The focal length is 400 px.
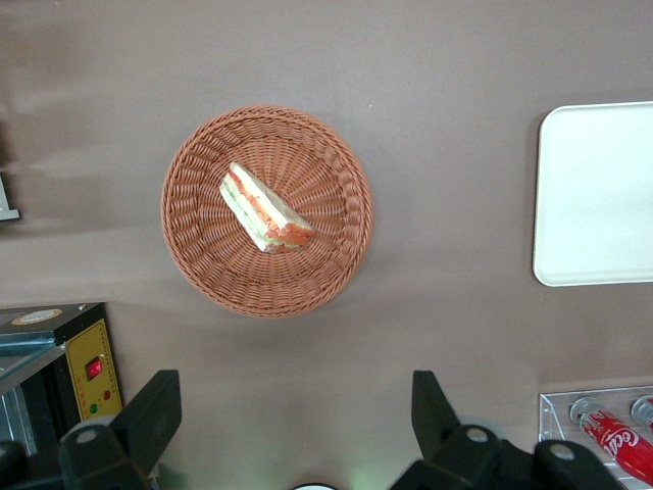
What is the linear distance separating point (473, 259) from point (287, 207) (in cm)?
29.8

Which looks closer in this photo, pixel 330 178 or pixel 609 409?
pixel 330 178

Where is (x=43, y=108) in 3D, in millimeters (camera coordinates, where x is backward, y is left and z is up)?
(-571, 415, 206)

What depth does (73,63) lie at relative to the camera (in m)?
0.559

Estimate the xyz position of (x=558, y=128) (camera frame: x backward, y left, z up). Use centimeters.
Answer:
(-56.5, -33.0, 17.6)

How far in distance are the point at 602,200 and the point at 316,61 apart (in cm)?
46.7

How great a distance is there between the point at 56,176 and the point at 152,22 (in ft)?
0.872

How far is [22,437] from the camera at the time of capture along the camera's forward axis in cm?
51.3

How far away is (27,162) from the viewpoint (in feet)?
1.926

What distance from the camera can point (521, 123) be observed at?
568 millimetres

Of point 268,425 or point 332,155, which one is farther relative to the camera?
point 268,425

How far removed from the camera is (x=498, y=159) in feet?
1.900

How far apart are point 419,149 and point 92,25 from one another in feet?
1.615

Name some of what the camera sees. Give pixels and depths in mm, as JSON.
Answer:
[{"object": "sandwich", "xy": [263, 209], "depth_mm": 492}, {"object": "cream tray", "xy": [597, 195], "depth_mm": 585}, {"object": "reddish-brown wicker basket", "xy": [205, 277], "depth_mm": 578}]

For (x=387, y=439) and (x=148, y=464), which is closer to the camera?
(x=148, y=464)

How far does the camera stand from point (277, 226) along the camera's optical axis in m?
0.477

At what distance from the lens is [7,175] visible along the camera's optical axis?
591mm

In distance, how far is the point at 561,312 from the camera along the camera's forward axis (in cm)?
62.5
